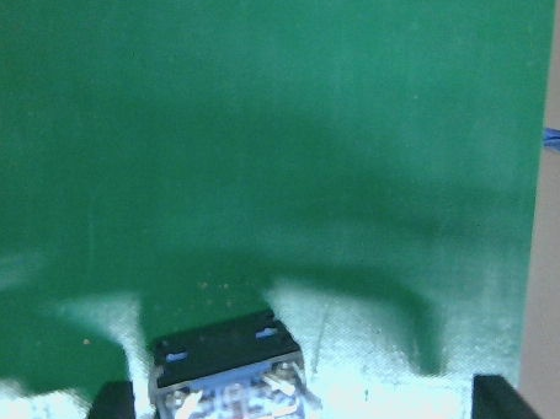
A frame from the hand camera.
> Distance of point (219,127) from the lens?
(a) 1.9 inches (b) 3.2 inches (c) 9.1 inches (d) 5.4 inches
d
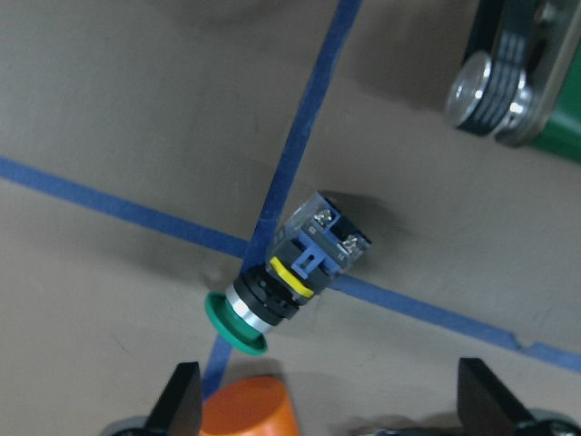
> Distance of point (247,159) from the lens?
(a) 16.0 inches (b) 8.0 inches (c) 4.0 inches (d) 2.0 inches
b
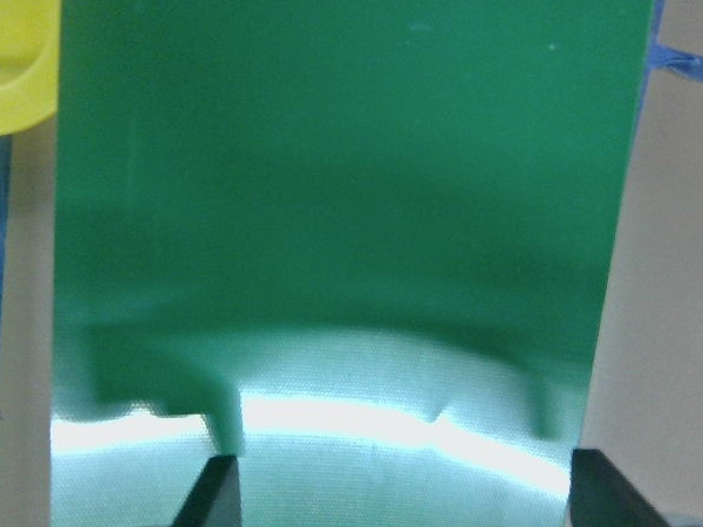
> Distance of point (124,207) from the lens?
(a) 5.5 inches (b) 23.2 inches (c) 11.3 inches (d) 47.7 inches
a
